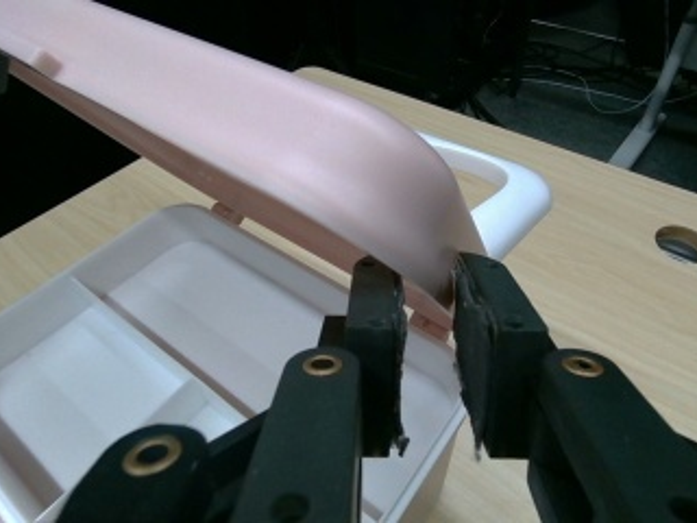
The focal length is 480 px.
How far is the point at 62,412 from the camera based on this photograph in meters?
0.237

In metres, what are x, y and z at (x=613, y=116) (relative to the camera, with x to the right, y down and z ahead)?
(0.951, -0.522, 1.626)

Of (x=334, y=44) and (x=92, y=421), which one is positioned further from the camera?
(x=334, y=44)

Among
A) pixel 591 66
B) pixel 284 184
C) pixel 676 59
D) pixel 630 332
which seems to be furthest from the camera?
pixel 591 66

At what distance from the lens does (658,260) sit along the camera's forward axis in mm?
403

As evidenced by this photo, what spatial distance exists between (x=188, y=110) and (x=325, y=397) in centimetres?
6.0

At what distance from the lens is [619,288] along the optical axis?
1.268 ft

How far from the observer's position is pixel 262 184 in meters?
0.085

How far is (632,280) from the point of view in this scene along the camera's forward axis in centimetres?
39.1

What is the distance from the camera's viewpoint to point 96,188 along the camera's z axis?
0.540 m

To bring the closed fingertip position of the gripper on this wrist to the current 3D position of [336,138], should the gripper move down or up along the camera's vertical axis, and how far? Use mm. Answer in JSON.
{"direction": "up", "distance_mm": 28}

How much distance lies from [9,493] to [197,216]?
0.538 feet

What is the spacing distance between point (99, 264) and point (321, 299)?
0.423ft

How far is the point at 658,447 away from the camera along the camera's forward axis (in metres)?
0.051

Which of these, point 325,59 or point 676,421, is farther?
point 325,59

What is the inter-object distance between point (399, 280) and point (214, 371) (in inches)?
7.03

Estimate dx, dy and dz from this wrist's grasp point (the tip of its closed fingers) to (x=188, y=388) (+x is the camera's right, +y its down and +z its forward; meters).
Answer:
(-0.090, 0.051, 0.110)

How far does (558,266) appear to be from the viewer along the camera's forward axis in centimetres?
40.8

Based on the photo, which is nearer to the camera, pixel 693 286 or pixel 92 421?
pixel 92 421

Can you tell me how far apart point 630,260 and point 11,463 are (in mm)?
452

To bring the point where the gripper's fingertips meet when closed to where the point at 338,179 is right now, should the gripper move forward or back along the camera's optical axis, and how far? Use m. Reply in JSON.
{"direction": "back", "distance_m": 0.028}

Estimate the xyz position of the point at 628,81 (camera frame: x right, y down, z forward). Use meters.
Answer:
(1.091, -0.702, 1.757)

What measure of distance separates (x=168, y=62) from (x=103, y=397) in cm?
19.8

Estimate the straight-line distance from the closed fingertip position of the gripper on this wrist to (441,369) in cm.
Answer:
12.6

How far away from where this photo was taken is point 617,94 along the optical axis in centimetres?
170.5

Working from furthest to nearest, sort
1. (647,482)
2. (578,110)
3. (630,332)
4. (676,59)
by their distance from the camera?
(578,110)
(676,59)
(630,332)
(647,482)

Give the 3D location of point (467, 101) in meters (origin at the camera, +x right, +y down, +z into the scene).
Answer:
(0.449, -0.605, 1.756)
